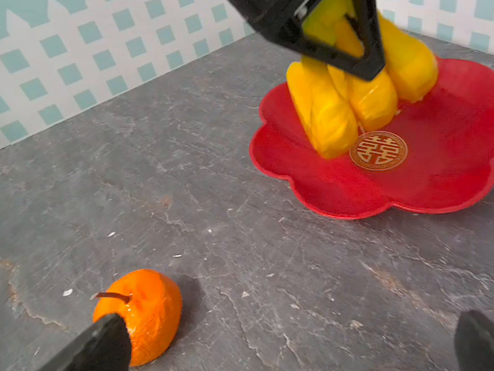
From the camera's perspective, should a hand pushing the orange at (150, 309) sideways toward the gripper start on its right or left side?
left

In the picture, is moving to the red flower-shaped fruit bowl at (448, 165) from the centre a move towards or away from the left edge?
away from

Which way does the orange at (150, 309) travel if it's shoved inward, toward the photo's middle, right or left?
right

